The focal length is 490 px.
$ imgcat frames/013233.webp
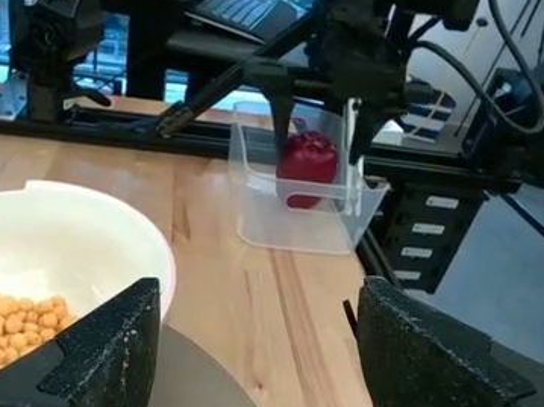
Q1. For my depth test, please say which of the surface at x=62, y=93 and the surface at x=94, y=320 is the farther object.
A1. The surface at x=62, y=93

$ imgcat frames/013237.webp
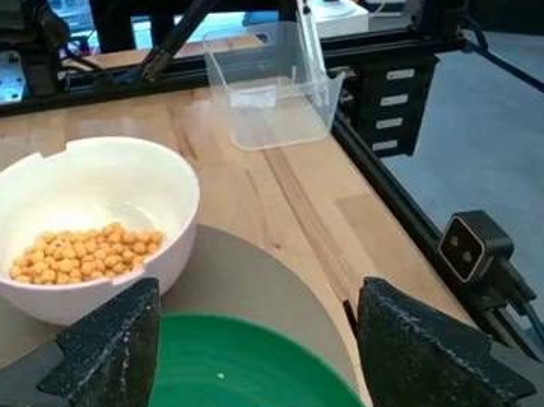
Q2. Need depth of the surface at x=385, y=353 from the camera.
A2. ~3.6 inches

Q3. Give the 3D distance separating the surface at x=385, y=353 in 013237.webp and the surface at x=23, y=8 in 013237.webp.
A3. ~25.0 inches

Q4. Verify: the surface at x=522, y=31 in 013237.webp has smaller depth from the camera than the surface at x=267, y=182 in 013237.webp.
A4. No

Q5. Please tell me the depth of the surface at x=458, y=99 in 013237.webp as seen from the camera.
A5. ~98.5 inches

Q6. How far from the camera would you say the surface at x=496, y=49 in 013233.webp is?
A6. ~131.5 inches

